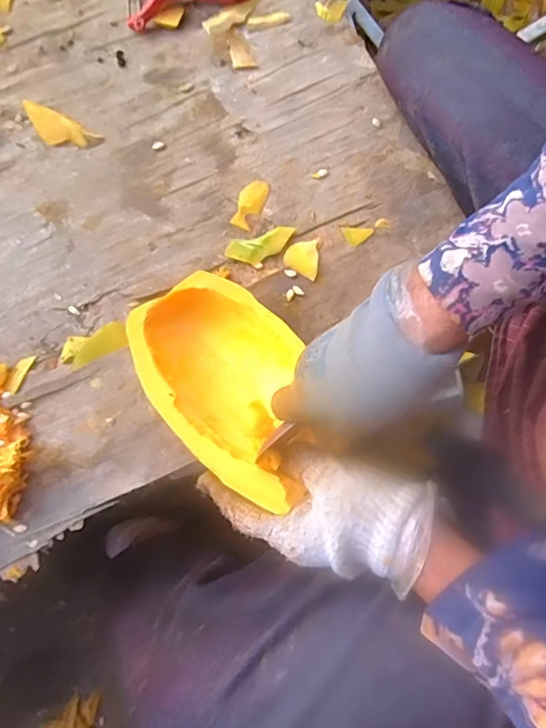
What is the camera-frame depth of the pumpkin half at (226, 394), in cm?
39.1
